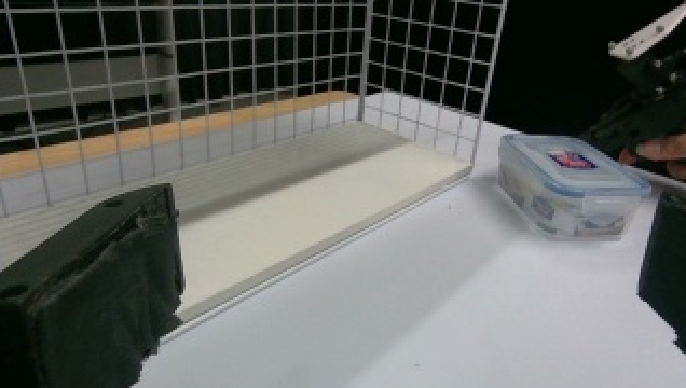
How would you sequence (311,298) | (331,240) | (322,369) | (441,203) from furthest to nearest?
(441,203) > (331,240) > (311,298) > (322,369)

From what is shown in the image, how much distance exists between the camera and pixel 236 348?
256 mm

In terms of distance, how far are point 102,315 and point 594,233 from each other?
39.3 centimetres

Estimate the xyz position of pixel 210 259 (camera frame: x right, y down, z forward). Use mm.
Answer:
(-83, 42, 301)

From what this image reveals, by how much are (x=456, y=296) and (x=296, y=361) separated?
116 mm

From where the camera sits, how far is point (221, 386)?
0.233m

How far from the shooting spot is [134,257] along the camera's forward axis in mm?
77

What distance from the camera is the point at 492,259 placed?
349 millimetres

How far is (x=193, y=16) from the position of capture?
51.6 cm

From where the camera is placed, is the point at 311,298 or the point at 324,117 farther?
the point at 324,117

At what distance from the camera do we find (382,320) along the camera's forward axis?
28.3 cm

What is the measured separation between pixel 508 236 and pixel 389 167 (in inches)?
5.10

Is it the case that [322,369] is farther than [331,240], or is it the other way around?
[331,240]

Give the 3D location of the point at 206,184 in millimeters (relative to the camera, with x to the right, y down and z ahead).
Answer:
(-111, -8, 390)

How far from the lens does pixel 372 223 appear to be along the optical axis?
37.3cm

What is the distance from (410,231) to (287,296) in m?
0.124

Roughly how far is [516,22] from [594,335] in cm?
58.6

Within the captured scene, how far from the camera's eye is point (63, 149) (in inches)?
17.70

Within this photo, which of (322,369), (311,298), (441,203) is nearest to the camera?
(322,369)

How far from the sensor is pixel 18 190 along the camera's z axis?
36.1 centimetres

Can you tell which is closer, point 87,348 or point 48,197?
point 87,348

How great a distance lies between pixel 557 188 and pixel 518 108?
0.437 metres

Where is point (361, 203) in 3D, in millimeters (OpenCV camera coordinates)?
(15, 8, 382)
